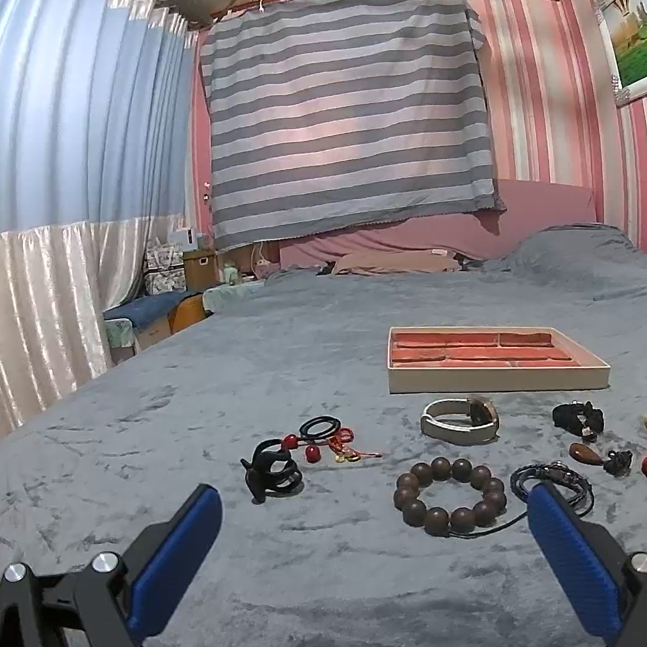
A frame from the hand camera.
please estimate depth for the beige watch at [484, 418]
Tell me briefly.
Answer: Looking through the camera, the beige watch at [484, 418] is about 386 millimeters away.
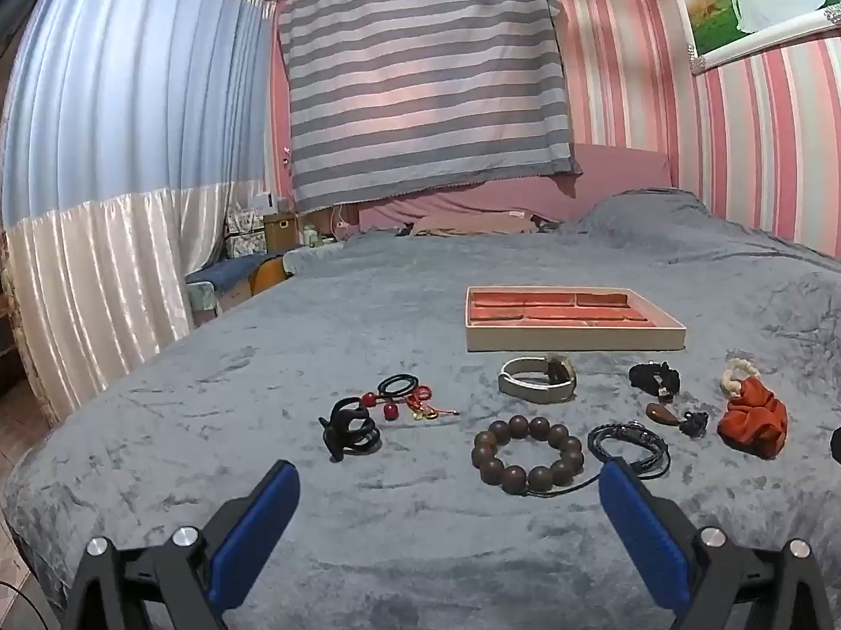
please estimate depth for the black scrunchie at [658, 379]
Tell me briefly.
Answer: Looking through the camera, the black scrunchie at [658, 379] is about 391 millimeters away.
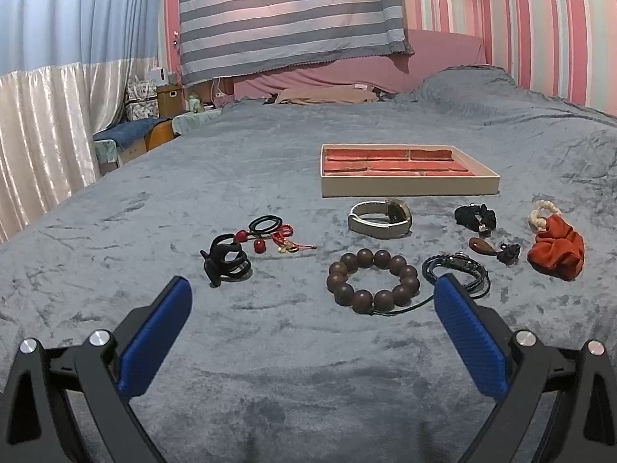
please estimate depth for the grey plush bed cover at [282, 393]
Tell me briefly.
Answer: Looking through the camera, the grey plush bed cover at [282, 393] is about 171 millimeters away.
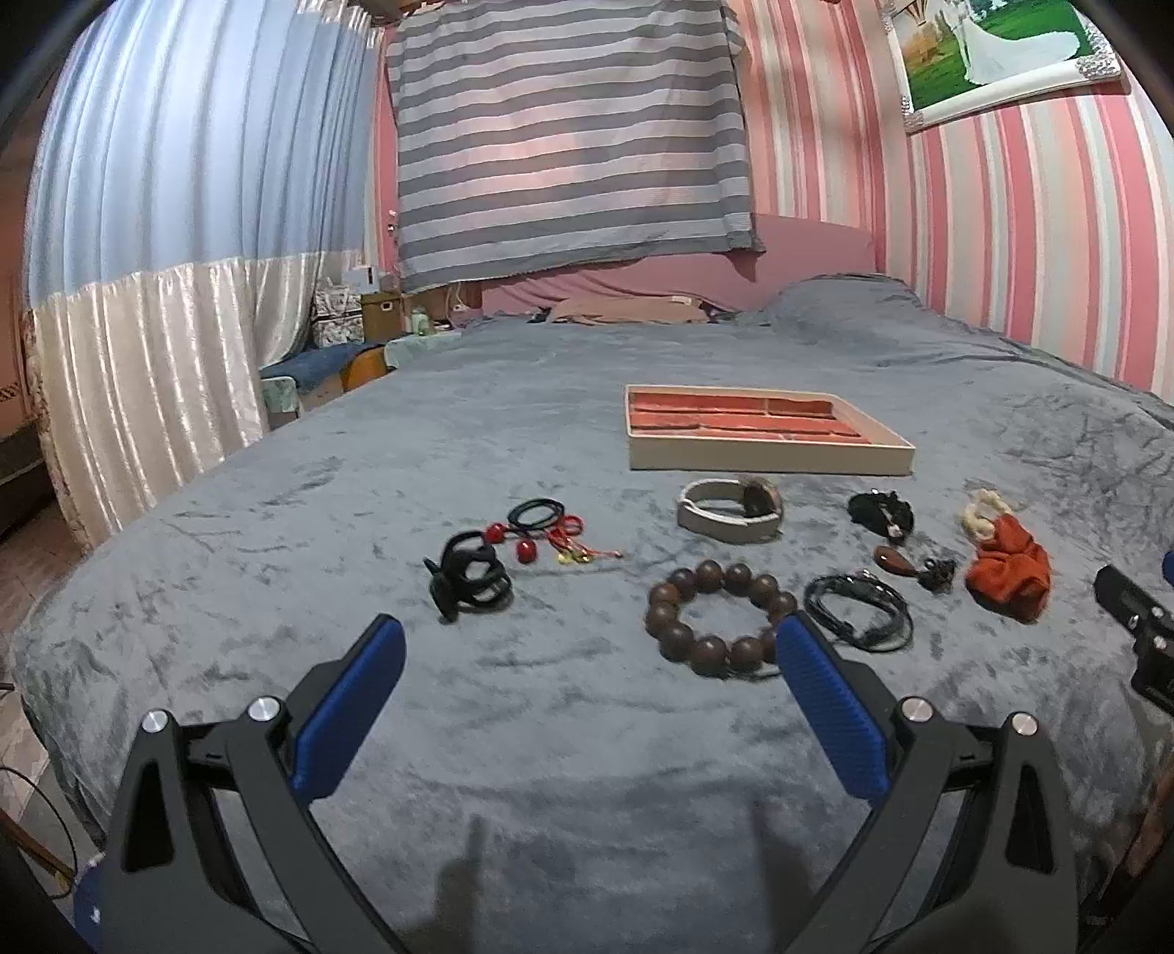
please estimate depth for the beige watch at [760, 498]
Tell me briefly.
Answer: Looking through the camera, the beige watch at [760, 498] is about 335 millimeters away.
